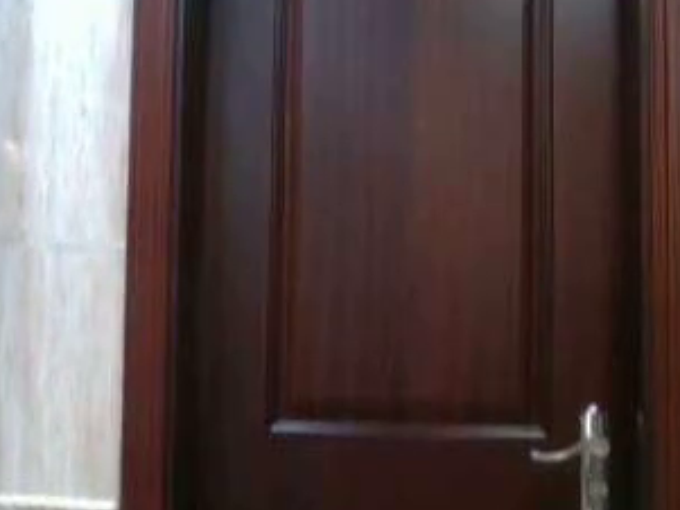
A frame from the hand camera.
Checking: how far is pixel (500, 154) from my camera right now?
1.204 meters
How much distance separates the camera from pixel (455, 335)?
1.172 meters
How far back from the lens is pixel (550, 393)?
1.140 meters
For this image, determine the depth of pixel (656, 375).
1.026 meters
